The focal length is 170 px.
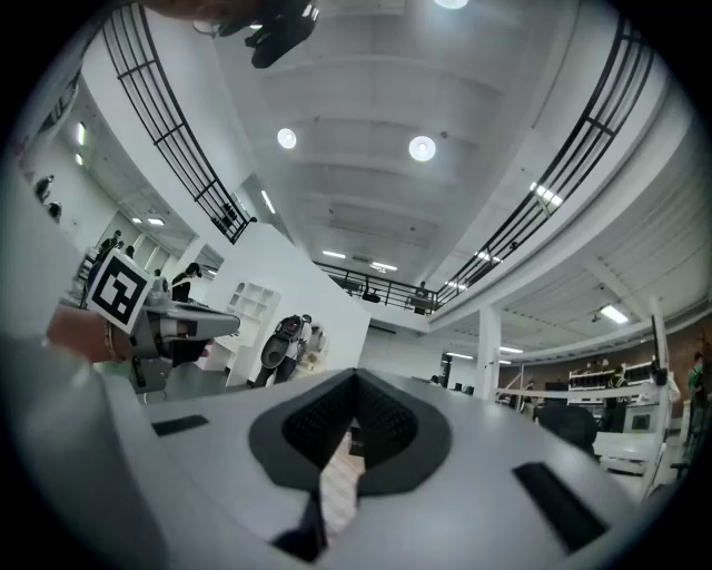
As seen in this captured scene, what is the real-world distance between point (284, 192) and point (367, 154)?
12.038 ft

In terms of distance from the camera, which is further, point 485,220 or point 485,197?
point 485,220

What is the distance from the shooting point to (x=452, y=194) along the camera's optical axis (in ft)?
14.816

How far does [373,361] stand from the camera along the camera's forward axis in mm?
5233

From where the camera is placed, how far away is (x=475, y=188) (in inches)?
140.38

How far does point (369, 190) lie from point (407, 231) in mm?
2171

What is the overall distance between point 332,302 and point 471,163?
517.6 centimetres

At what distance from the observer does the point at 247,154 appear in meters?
3.600

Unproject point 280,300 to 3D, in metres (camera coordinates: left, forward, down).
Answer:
(1.610, 3.305, 0.289)

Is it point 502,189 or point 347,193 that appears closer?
point 502,189

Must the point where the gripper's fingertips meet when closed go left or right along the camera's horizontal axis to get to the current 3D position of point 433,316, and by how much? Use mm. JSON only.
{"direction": "right", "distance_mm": 2009}

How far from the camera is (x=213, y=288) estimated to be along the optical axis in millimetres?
3367

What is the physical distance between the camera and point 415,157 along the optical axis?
289.8 centimetres

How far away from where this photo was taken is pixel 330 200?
597.3cm

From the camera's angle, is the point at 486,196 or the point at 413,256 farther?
the point at 413,256

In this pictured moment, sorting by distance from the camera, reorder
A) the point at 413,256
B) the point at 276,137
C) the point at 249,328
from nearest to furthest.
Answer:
the point at 249,328
the point at 276,137
the point at 413,256

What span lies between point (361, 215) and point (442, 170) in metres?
3.319

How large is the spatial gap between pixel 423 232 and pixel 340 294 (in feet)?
15.121

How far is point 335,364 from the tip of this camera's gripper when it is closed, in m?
3.096

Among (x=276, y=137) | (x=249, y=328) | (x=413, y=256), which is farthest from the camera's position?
(x=413, y=256)

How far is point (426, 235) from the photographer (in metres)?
6.238

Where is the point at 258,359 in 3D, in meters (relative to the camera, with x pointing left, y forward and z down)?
(1.978, 2.900, 1.446)

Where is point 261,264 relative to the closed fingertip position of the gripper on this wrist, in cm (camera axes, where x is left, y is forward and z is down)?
(227.0, 353.3, -56.8)

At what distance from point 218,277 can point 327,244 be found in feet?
18.135

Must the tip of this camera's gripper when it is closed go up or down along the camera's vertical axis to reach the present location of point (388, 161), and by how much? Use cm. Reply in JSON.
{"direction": "up", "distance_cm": 370.1}

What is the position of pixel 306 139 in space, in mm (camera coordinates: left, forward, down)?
(1534, 3927, -4335)

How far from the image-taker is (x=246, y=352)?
8.505ft
